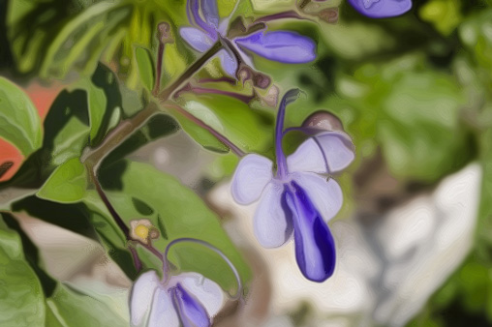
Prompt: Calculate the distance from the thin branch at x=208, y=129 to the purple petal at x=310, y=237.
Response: That's roughly 3.2 centimeters.

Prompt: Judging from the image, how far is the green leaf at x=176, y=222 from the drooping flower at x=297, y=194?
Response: Approximately 2.8 centimeters.

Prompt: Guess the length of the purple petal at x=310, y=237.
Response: I make the purple petal at x=310, y=237 about 2.1 centimeters.

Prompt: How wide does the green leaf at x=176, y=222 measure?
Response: Looks like 1.8 centimeters.

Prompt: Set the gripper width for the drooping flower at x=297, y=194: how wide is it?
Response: 2.2 centimeters, roughly.

